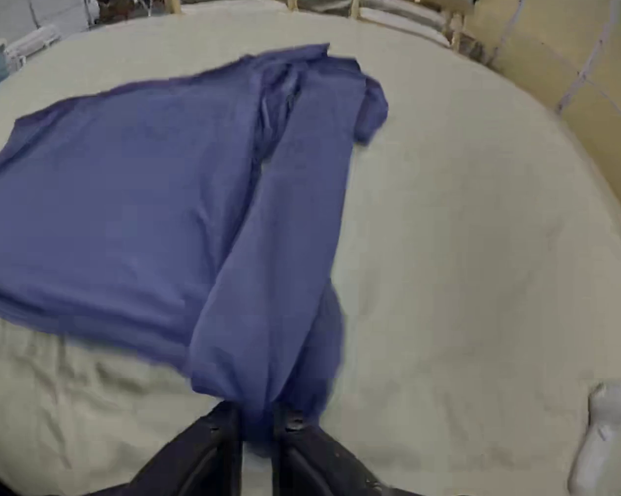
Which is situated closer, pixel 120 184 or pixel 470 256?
pixel 120 184

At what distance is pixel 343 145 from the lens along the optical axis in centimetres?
21.7

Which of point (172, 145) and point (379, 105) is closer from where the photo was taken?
point (172, 145)

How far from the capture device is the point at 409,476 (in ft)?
0.445

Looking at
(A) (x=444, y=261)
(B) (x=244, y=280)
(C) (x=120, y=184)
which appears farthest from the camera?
(A) (x=444, y=261)

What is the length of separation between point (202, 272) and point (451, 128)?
38.9 cm

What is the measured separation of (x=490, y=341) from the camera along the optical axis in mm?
193

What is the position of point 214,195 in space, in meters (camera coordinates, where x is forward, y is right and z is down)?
(0.179, -0.063, -0.037)

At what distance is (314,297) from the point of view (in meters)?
0.149

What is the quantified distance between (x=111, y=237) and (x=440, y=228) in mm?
266

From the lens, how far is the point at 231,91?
0.248 m

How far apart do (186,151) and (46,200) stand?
0.134 meters

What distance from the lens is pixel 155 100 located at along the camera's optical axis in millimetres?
236

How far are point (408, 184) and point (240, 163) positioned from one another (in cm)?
16.5

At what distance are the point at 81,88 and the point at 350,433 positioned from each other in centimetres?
61.7

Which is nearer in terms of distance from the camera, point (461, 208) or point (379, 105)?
point (461, 208)

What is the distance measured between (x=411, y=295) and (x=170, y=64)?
1.637 feet

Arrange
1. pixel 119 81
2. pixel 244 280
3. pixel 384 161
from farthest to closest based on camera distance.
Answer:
pixel 119 81 > pixel 384 161 > pixel 244 280

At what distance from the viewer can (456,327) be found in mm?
195

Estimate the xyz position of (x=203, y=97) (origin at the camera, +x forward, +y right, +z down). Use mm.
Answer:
(241, -99, -153)

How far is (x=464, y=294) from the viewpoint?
0.690ft

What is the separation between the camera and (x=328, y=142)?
0.699 ft

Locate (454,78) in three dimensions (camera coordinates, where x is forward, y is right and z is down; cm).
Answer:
(52.4, 34.1, -39.1)
